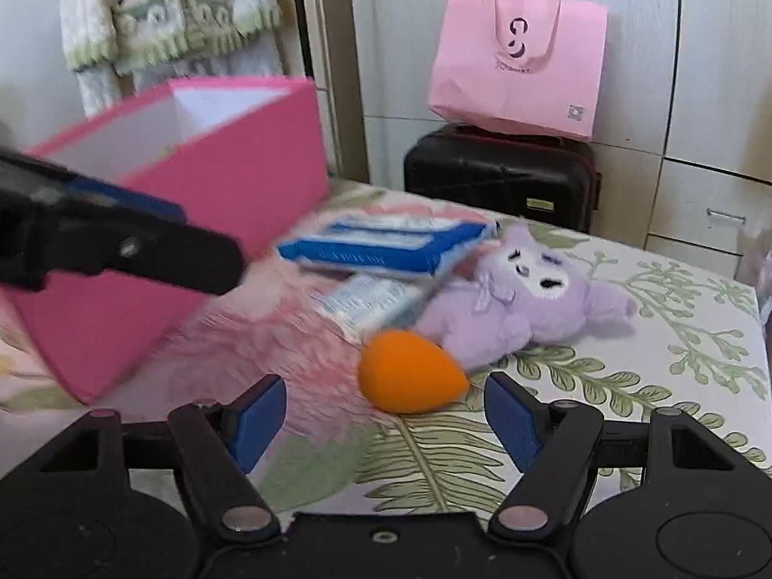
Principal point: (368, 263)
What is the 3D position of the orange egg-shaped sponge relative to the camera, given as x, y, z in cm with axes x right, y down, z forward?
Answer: (0.9, 4.7, 21.3)
